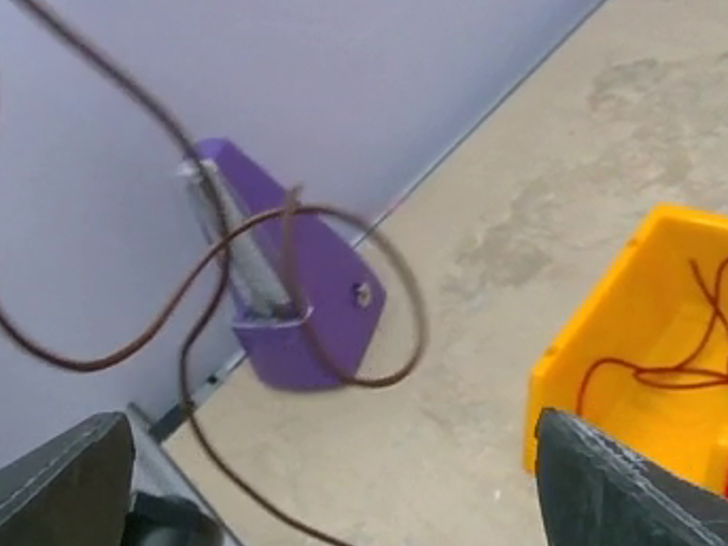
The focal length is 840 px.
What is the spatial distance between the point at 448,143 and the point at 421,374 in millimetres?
288

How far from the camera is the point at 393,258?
2.417 feet

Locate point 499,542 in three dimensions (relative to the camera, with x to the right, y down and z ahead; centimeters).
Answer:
(8.3, 16.5, 50.5)

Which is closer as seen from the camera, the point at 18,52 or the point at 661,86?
the point at 18,52

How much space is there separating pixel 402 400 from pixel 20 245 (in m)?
0.327

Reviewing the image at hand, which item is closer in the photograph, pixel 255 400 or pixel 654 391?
pixel 654 391

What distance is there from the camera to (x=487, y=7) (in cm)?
85.3

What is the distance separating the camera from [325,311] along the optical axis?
64.2cm

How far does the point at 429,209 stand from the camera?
2.500ft

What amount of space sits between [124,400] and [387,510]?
1.020 feet

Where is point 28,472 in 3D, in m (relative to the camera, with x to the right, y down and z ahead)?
(-0.045, 0.027, 0.108)

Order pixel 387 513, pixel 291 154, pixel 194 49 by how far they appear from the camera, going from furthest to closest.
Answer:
pixel 291 154
pixel 194 49
pixel 387 513

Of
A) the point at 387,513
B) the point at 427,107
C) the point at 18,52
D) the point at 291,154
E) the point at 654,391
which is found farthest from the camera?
the point at 427,107

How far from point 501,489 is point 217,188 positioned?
0.279m

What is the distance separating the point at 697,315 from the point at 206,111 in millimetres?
422

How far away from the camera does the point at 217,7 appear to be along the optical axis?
0.694m

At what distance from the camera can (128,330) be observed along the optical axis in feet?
2.413

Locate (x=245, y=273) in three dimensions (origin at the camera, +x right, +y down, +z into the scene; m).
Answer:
(-0.089, 0.001, 0.627)

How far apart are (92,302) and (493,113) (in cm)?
41.3

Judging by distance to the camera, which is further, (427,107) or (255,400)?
(427,107)

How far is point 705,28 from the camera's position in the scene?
0.752 m

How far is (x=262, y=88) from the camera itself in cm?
73.8

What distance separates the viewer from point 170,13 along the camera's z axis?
0.673m
